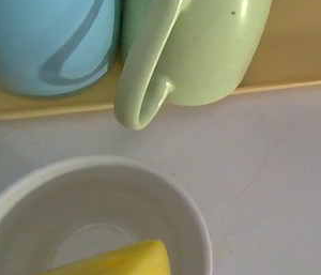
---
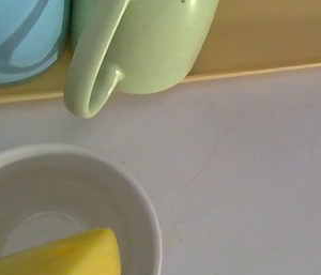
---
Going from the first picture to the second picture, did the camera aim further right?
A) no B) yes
B) yes
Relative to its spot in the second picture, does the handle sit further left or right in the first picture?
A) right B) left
A) right
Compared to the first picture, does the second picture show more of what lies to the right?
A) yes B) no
A) yes
